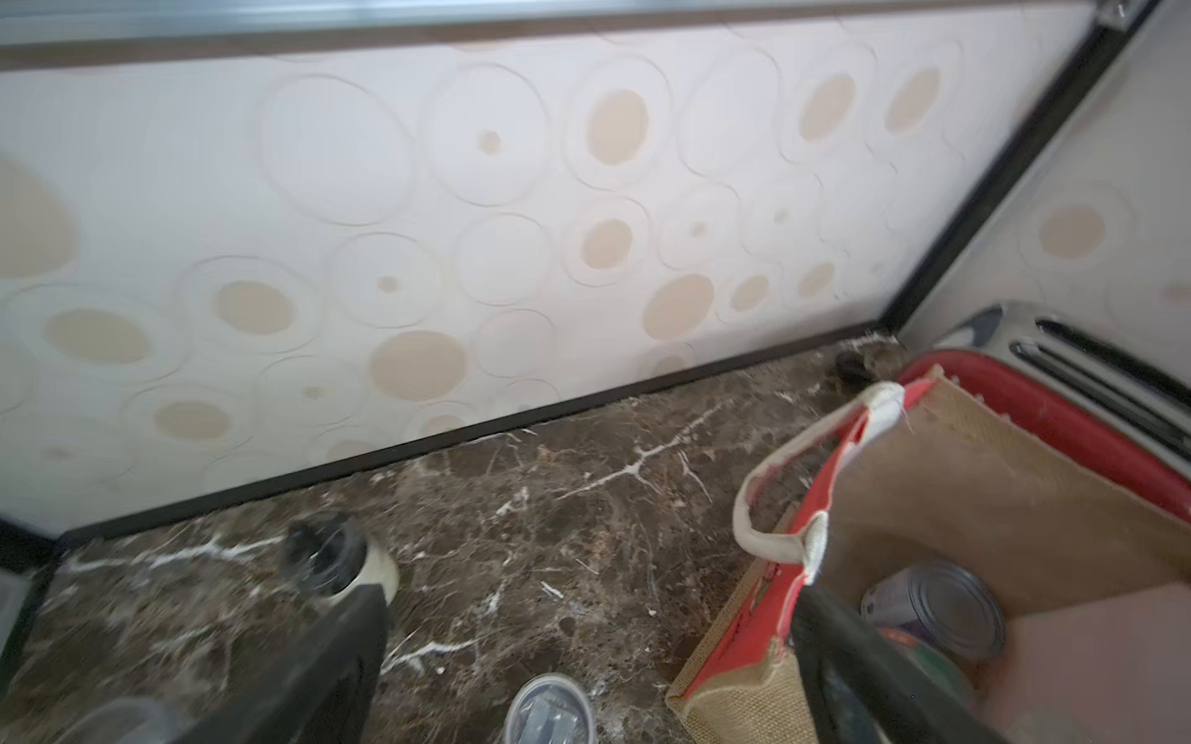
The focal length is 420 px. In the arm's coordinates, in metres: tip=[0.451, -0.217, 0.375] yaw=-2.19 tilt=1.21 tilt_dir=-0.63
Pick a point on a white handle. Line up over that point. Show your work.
White handle: at (883, 398)
Spot straight below the gripper: (573, 727)
Gap right in the image ≈ 0.210 m
Gap up in the image ≈ 0.157 m
Image right, in the arm's axes = (cos(yaw), sin(yaw)) = (cos(-2.19), sin(-2.19)) = (-0.580, -0.814)
Image up, in the arm's axes = (-sin(yaw), cos(yaw)) = (0.814, -0.580)
Move = gap right × image right + gap up × image up = 0.210 × (-0.580, -0.814) + 0.157 × (0.814, -0.580) = (0.006, -0.262) m
New position = tip + move = (0.451, -0.217) + (0.006, -0.262) = (0.457, -0.479) m
Distance to move = √(0.006² + (-0.262)²) = 0.262 m
Already lined up (within 0.02 m)? 0.262 ≥ 0.02, so no
